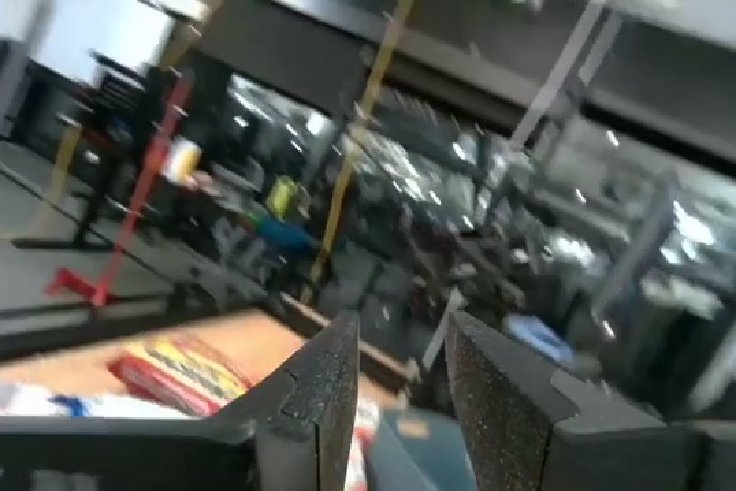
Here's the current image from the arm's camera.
1. right of the claw: the red-and-yellow Maruchan Roast Beef packet located at (174,371)?
No
2. How far ahead along the tool axis is the red-and-yellow Maruchan Roast Beef packet located at (174,371) from the TCP in centimetres? Use a full sentence.
Along the gripper's pointing direction, the red-and-yellow Maruchan Roast Beef packet located at (174,371) lies ahead of the fingertips by 22.8 centimetres.
